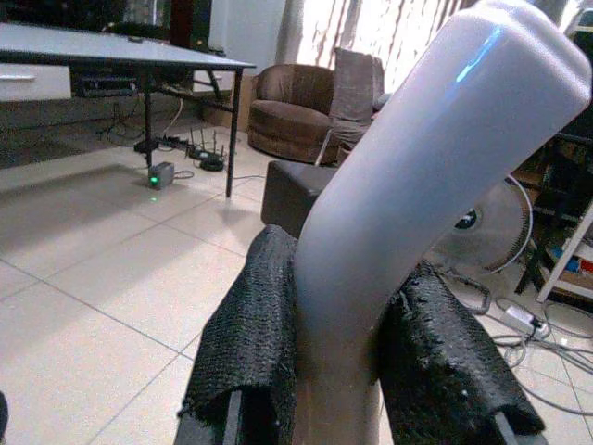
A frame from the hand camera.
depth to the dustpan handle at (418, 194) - 0.06m
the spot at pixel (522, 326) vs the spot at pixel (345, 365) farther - The spot at pixel (522, 326)
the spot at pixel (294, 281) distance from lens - 0.08m
